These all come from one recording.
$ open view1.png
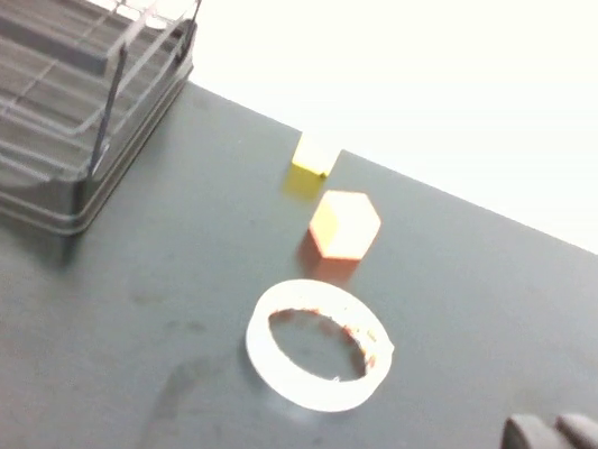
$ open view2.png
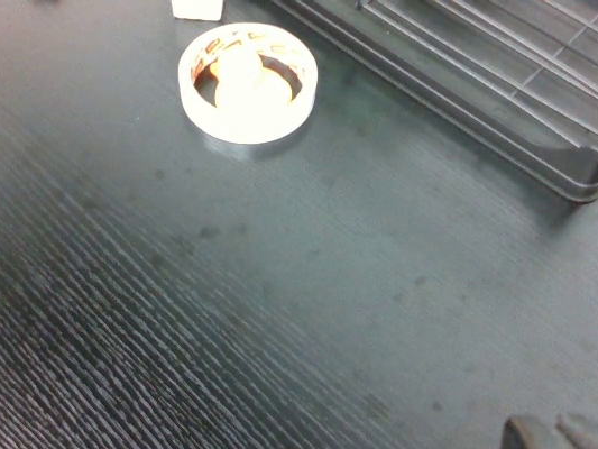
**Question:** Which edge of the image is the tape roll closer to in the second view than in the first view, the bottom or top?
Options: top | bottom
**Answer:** top

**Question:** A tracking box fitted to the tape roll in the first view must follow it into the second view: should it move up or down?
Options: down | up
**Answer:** up

